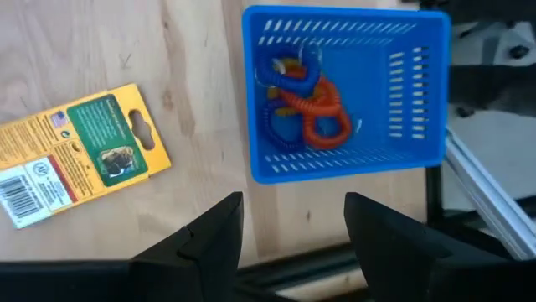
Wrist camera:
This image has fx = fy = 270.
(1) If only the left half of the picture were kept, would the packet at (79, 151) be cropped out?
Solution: No
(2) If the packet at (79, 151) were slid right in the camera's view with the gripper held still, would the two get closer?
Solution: Yes
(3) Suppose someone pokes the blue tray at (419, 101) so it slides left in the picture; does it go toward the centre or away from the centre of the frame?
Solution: Toward the centre
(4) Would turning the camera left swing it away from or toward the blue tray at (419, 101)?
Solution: Away from
